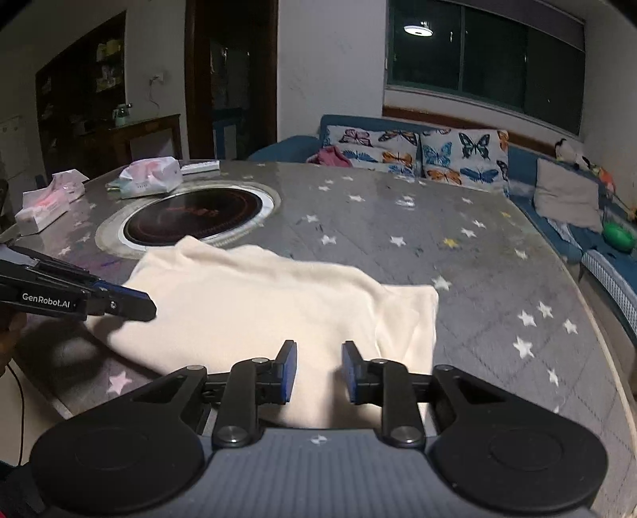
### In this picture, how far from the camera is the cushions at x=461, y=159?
160.6 cm.

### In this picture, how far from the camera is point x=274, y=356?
16.9 cm.

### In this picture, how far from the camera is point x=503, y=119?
190.2 cm.

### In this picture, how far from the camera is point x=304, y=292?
24.0 cm.

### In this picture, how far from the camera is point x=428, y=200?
50.6 cm.

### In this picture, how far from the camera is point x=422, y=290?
24.6 cm.

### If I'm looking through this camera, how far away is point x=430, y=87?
212.9 cm.

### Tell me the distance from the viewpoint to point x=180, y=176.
55.9 cm.

